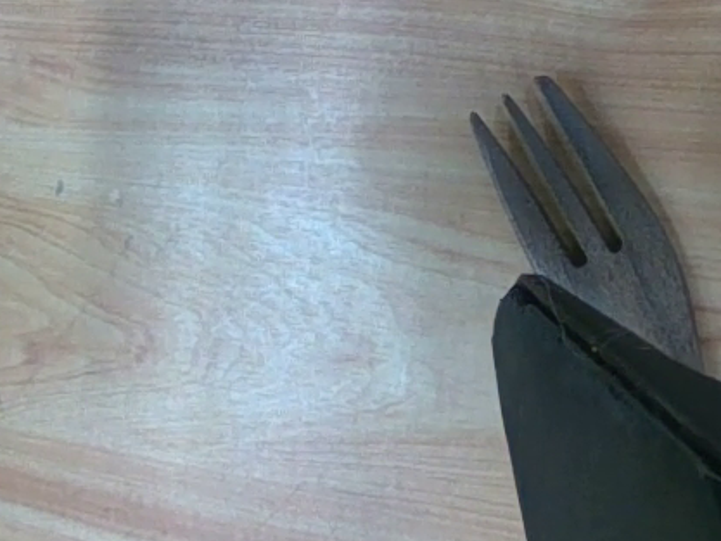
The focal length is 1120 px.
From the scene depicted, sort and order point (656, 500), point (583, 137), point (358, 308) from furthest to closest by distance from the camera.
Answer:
1. point (358, 308)
2. point (583, 137)
3. point (656, 500)

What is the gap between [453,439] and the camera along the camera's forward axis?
230 millimetres

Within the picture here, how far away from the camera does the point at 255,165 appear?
0.23m

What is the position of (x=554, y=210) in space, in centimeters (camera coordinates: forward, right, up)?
(21.4, 3.6, 1.2)

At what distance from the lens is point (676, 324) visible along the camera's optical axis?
0.21 metres

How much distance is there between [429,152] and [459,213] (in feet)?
0.04

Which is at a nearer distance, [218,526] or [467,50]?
[467,50]

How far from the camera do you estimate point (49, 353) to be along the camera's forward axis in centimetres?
25.1

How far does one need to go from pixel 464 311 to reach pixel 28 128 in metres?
0.10

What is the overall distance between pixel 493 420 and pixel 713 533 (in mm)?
142

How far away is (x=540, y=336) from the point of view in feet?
0.42

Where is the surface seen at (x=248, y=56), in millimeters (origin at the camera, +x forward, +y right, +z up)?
(223, -23, 44)

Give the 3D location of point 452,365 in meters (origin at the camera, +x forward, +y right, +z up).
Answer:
(0.226, 0.017, -0.018)

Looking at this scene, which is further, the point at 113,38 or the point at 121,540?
the point at 121,540

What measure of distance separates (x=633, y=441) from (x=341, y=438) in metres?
0.14

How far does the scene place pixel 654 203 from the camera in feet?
0.69

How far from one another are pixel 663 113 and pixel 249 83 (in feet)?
0.26

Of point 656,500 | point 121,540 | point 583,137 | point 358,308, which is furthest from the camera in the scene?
point 121,540

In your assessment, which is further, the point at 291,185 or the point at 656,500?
the point at 291,185

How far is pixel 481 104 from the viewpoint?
214 mm

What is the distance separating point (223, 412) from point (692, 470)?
16.4 cm

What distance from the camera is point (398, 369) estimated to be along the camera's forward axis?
230mm

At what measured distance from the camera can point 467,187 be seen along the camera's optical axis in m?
0.22
